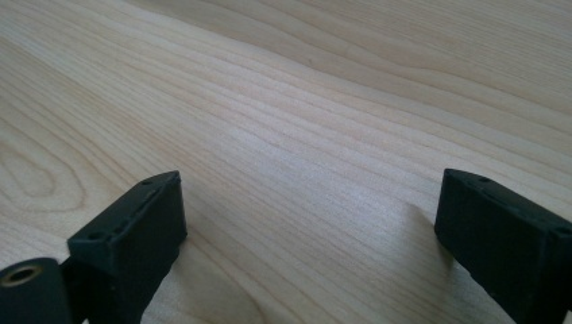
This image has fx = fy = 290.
**Question:** How far does the camera sit from the spot at column 327, row 88? [cm]
**Answer:** 13.0

**Question:** Please give distance of the spot at column 393, row 149 from the spot at column 93, row 57. [cm]
**Answer:** 14.4

**Question:** In three-dimensional space, how far apart are the spot at column 327, row 88 and the spot at column 96, row 43? [cm]
**Answer:** 11.6

**Question:** How much farther from the camera is the spot at column 93, row 57 than the spot at column 418, row 245? [cm]
**Answer:** 4.1

**Question:** what's the gap in depth from the spot at column 224, row 135 to the spot at column 96, row 43
[cm]
**Answer:** 2.5

